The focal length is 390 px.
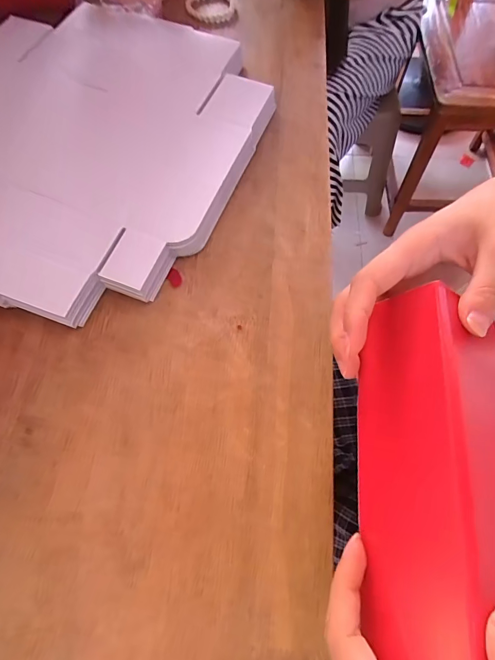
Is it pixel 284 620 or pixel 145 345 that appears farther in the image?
pixel 145 345

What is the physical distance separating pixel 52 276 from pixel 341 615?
10.13 inches

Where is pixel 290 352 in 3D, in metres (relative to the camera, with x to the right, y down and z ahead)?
(0.030, 0.016, 0.266)

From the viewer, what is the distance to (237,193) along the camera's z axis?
1.065 ft

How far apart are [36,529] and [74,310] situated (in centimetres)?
13.4

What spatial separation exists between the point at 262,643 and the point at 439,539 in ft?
0.36

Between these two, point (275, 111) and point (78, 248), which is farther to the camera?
point (275, 111)

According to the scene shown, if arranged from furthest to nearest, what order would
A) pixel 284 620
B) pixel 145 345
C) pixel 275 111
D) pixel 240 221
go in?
pixel 275 111
pixel 240 221
pixel 145 345
pixel 284 620

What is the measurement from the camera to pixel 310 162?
1.106ft

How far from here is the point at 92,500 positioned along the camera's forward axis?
23.3 cm

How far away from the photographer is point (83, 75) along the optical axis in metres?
0.35

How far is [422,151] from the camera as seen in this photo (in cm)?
95.7

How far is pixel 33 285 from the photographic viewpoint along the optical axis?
27.2cm

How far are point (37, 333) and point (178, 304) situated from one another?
9.7cm

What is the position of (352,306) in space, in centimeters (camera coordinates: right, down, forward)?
(5.2, -1.1, 18.8)

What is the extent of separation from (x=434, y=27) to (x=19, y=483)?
1.19 metres

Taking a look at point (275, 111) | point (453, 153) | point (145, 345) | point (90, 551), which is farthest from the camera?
point (453, 153)

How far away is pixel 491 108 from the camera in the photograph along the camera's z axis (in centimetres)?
81.5

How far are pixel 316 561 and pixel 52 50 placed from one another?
1.497 ft

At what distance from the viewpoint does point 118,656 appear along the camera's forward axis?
20.0cm

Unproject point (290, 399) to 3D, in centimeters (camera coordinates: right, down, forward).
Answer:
(2.9, 4.6, 25.1)

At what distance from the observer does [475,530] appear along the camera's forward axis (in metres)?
0.17

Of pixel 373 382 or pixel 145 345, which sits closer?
pixel 373 382
